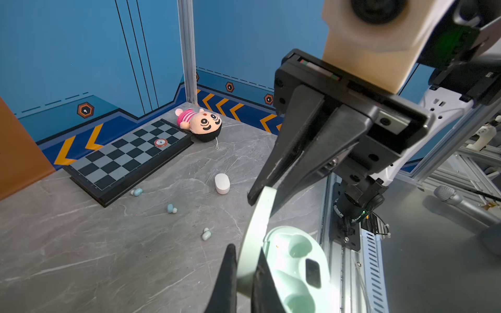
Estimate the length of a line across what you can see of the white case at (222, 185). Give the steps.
Real size ≈ 5.9 cm
Endpoints: (221, 173), (223, 194)
Apparent size = sqrt((223 - 221)^2 + (194 - 173)^2) = 21 px
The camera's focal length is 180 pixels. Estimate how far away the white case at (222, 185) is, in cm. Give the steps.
Depth = focal length * real size / apparent size = 180 * 5.9 / 21 = 50.6 cm
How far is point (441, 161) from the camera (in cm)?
59.2
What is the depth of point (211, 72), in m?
0.822
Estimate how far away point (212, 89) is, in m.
0.866
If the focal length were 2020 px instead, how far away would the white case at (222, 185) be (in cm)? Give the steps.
Depth = focal length * real size / apparent size = 2020 * 5.9 / 21 = 567.5 cm
